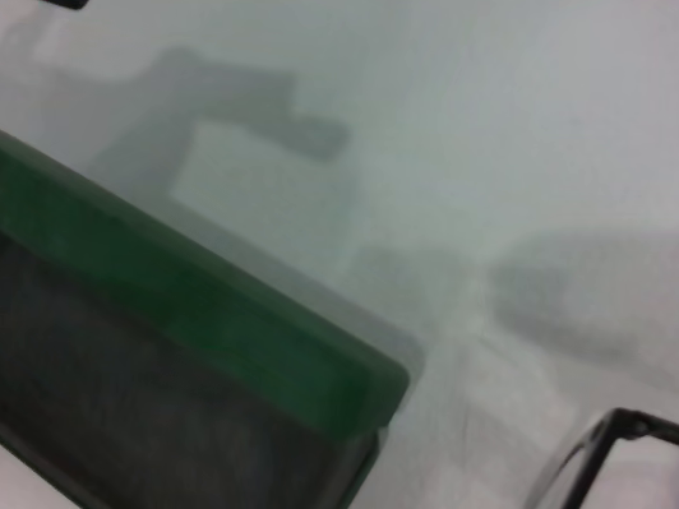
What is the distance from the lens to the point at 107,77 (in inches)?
11.88

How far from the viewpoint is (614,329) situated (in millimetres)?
250

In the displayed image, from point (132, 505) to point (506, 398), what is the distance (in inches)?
4.75

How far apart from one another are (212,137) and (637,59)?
15.8cm

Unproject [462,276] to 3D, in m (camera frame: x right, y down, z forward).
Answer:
(0.042, 0.007, 0.262)

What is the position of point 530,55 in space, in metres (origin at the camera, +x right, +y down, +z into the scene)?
(0.071, -0.074, 0.289)

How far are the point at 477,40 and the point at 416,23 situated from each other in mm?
24

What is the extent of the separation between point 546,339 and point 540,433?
1.17 inches

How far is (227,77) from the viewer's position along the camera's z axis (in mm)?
297

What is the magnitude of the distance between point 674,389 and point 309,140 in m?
0.148

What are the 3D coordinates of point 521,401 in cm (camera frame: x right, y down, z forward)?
(5.7, 4.6, 24.4)

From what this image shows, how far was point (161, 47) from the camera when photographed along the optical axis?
0.305 meters

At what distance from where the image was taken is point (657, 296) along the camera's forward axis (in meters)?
0.253

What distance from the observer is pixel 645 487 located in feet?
0.768

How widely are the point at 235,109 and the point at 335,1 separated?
0.195 ft

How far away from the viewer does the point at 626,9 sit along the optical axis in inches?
11.47

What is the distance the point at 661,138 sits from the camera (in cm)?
27.2

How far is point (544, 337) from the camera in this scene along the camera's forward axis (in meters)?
0.251
